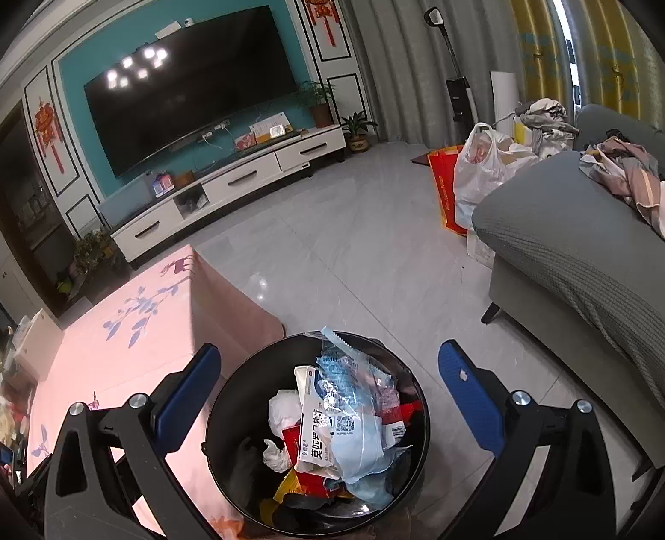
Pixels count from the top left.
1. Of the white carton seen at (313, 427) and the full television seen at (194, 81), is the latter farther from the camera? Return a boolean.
True
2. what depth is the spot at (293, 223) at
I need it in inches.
Close to 57.9 inches.
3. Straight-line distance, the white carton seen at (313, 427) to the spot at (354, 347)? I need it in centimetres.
They're about 10.0 centimetres apart.
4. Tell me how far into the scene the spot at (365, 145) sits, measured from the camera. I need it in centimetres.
Estimated at 223.7 centimetres.
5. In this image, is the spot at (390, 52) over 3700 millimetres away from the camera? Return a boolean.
False
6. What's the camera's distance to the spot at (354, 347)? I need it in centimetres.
Somewhere near 27.7 centimetres.
